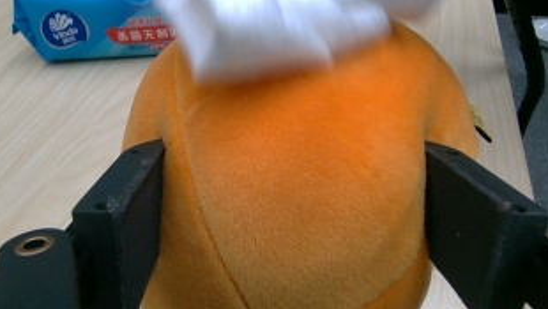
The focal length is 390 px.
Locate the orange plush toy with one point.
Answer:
(296, 193)

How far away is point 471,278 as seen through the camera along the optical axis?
0.249 feet

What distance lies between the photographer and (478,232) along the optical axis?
0.074 m

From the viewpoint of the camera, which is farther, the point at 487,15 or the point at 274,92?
the point at 487,15

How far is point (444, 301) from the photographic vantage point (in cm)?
16.7

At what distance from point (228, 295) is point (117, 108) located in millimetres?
216

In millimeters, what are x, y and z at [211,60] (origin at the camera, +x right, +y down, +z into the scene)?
(-14, -20, 81)

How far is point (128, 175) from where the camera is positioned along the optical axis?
75 mm

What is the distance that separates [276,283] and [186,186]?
26mm

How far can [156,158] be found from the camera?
0.081 metres

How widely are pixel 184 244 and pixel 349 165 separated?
0.037 metres

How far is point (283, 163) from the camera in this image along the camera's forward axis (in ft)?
0.244

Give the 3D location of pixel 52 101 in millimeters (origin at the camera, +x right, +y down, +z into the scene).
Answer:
(-159, -38, 264)

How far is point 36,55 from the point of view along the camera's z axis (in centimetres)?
30.6

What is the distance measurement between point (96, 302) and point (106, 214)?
18 mm

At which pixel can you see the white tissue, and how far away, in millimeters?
(278, 7), 80 millimeters

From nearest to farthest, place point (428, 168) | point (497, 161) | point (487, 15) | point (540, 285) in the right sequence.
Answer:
point (540, 285)
point (428, 168)
point (497, 161)
point (487, 15)

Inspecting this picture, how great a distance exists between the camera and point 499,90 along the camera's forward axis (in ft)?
0.838

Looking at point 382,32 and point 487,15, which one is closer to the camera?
point 382,32
